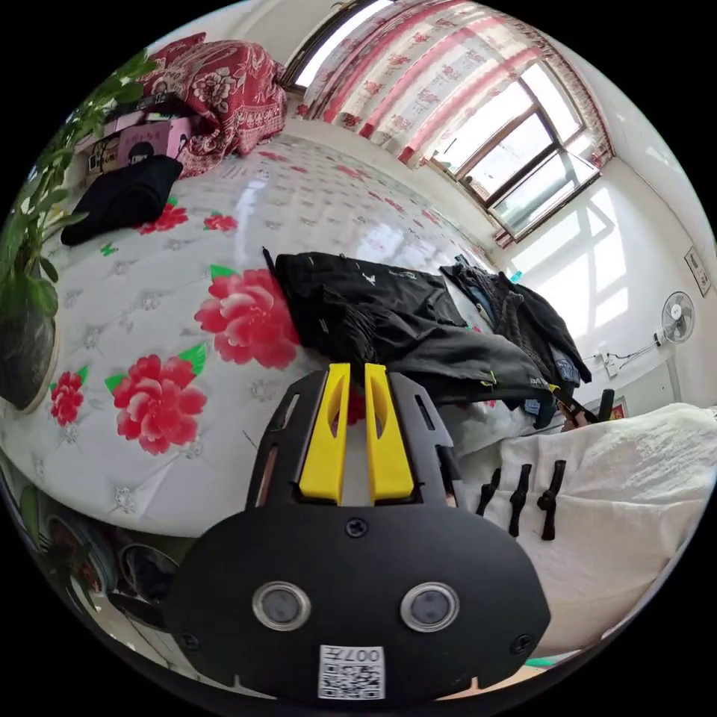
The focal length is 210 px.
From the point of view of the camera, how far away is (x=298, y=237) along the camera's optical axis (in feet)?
1.432

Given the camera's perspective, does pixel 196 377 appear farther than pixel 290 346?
No

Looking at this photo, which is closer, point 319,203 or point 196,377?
point 196,377

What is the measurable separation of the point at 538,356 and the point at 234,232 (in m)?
1.160

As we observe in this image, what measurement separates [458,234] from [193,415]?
2416mm

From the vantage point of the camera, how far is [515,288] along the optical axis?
83.0cm

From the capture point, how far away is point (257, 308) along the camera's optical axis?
300 mm

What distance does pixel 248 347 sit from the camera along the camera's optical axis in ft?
0.882

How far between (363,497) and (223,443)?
7.77 inches

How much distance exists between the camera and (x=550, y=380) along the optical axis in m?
0.670

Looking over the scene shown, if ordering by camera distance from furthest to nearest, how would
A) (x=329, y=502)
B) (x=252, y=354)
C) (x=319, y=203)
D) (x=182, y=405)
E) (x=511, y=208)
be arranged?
(x=511, y=208) → (x=319, y=203) → (x=252, y=354) → (x=182, y=405) → (x=329, y=502)

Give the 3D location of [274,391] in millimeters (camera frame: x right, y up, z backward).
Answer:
(-119, -36, -263)

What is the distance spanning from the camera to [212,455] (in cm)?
18.6

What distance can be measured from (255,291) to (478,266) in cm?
181.3

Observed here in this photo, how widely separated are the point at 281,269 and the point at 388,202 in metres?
1.058

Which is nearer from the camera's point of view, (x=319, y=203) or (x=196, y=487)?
(x=196, y=487)

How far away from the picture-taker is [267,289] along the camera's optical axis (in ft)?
1.068

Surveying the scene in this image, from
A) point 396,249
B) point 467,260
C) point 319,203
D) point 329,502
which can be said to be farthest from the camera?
point 467,260

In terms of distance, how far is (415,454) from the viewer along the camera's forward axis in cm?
7.1

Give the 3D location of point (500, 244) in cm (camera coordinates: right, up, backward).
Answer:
(176.5, 154.6, -209.6)

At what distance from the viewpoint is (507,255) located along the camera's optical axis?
211.8 cm

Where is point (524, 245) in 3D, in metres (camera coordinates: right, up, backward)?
(1.994, 1.470, -1.867)

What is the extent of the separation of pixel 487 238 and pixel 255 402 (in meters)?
3.068
